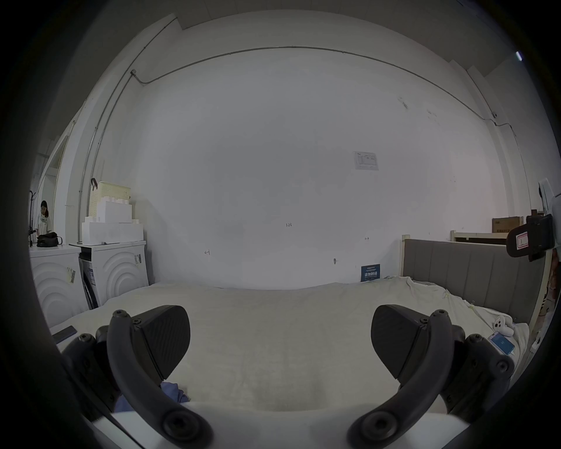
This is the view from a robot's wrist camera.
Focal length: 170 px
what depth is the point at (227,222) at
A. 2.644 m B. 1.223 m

B

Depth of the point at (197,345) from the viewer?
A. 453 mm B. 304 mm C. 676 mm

A

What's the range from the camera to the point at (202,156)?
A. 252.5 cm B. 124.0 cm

B

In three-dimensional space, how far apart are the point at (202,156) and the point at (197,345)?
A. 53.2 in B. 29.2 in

A

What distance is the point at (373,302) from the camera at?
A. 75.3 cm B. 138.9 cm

A

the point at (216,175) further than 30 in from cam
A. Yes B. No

A

